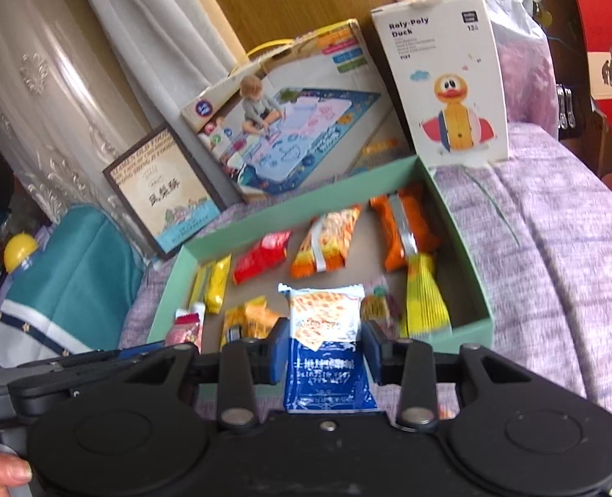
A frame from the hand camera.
So how far is the purple cloth at (563, 236) from the duck toy box at (447, 79)? Roughly is fine. Answer: 23cm
farther from camera: the duck toy box at (447, 79) than the teal cushion at (71, 277)? Answer: No
Measure how far the point at (281, 151) and the teal cushion at (71, 277) are from each other. Roughly is fine. Answer: 46cm
How far off is the point at (474, 320) from whoever took this picture? Roughly is fine. Answer: 24cm
Tell me the distance from the viewpoint to the purple cloth at (563, 236). Roughly is fine. Answer: 24cm
how far away is the point at (222, 255) from the camera in this shot
Roughly is fine. Answer: 47cm
Where along the depth axis is the point at (281, 151), counting from the camera? Roughly is fine. Answer: 49cm
